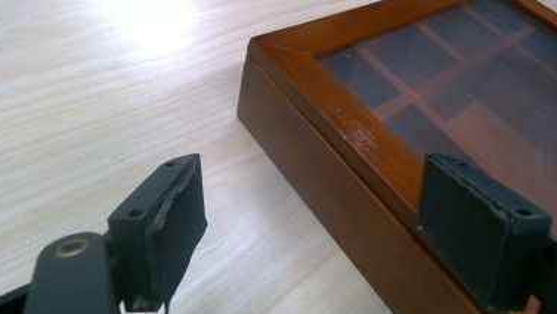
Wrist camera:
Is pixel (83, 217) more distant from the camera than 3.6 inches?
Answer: yep
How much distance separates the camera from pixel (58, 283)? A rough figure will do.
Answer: 2 inches
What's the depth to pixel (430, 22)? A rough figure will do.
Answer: 9 inches
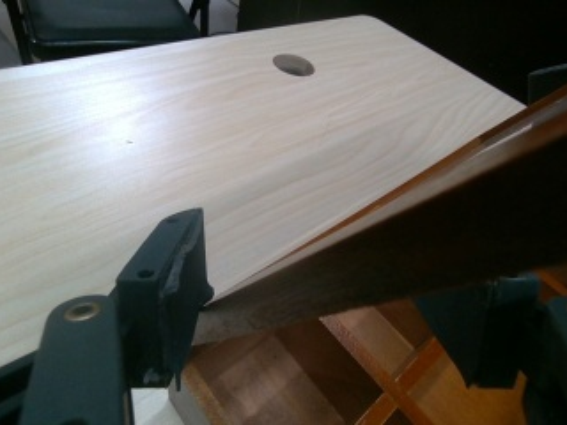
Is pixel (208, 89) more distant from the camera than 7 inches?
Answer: yep
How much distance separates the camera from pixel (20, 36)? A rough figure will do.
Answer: 33 inches
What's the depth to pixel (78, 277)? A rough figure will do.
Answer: 8 inches
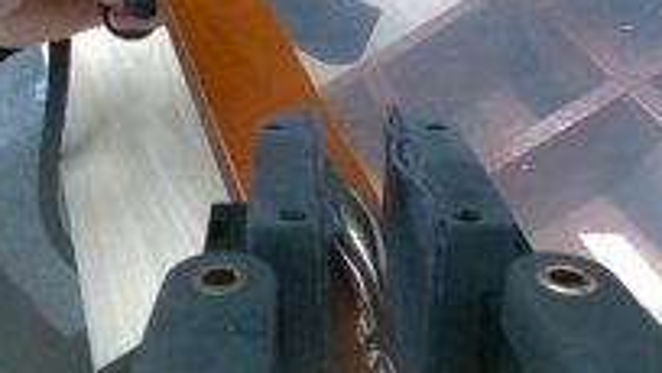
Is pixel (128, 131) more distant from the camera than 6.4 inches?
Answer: yep
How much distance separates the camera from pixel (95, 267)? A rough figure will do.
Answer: 13 inches
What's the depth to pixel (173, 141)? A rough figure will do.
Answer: 14 inches
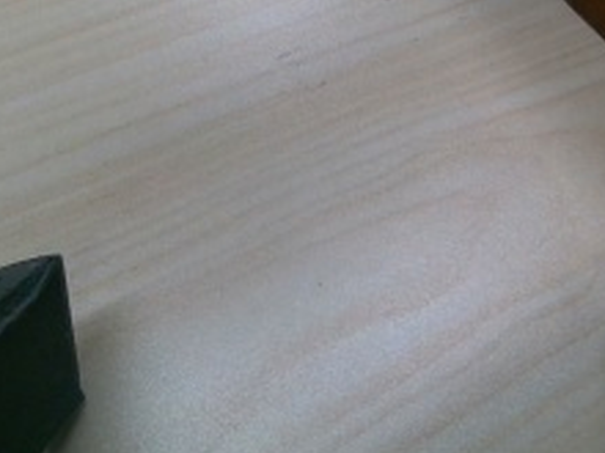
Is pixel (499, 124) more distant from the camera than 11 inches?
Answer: nope
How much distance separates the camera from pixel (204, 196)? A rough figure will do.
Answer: 4 inches
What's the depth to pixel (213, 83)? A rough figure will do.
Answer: 5 inches
